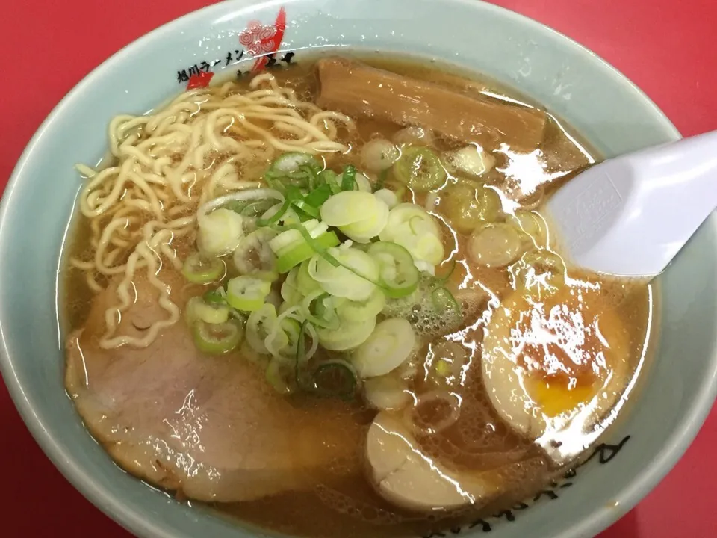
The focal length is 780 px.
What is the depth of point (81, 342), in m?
0.224
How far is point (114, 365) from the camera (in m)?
0.224
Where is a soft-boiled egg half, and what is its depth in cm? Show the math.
Location: (556, 365)
Edge pixels: (549, 453), (564, 285)
Size in pixels = √((564 - 549)² + (453 - 285)²) = 169 px
Actual size ≈ 4.9 cm
Depth = focal length × actual size / size in pixels = 780 × 4.9 / 169 = 22.6 cm
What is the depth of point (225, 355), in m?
0.228
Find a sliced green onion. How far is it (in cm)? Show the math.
Location: (346, 273)
Edge pixels: (308, 267), (377, 279)
Size in pixels = √((377 - 308)² + (279 - 267)²) = 70 px
Actual size ≈ 1.9 cm
Depth = focal length × actual size / size in pixels = 780 × 1.9 / 70 = 21.2 cm
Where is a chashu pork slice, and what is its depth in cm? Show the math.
Location: (199, 412)
Edge pixels: (67, 351), (354, 470)
Size in pixels = √((354 - 67)² + (470 - 351)²) = 311 px
Actual size ≈ 8.8 cm
Depth = focal length × actual size / size in pixels = 780 × 8.8 / 311 = 22.1 cm
